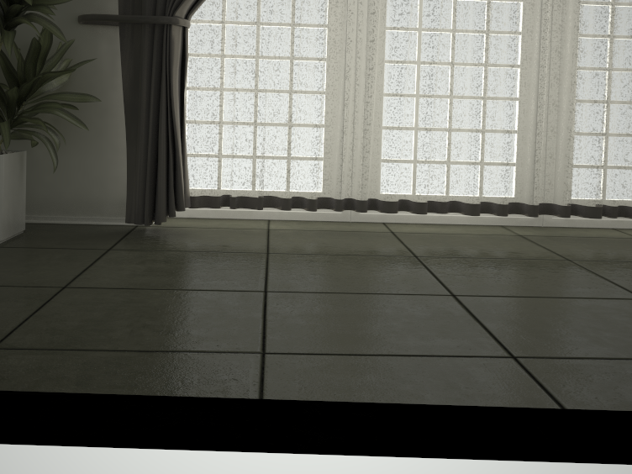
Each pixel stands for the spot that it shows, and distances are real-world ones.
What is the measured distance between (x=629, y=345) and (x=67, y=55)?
2.67m

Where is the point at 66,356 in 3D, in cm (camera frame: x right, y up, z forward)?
(-55, -26, 168)

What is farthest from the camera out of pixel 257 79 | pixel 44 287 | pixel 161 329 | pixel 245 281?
pixel 257 79

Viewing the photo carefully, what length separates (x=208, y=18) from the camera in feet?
10.9

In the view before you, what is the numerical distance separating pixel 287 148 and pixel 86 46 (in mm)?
1050

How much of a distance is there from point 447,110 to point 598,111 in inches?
27.9

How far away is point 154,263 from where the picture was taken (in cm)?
268

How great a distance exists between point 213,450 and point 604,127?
105 inches

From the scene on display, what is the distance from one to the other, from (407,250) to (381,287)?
2.25 ft

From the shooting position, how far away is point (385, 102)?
3428 mm

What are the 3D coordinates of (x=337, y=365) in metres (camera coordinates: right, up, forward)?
(0.05, -0.28, 1.70)

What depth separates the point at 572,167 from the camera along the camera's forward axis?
137 inches

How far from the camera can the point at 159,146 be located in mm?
3128

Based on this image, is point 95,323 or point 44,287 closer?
point 95,323

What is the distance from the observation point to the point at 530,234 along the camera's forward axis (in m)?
3.64

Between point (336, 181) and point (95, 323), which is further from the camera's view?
point (336, 181)

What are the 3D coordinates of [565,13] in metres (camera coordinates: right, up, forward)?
(1.19, 1.06, 3.45)

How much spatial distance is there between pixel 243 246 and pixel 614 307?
56.3 inches

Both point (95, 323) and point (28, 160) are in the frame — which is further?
point (28, 160)

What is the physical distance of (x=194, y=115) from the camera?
132 inches

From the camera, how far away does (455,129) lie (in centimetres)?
351

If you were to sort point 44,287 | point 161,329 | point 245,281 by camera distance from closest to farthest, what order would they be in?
point 161,329 < point 44,287 < point 245,281

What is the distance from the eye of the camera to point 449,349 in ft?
6.02
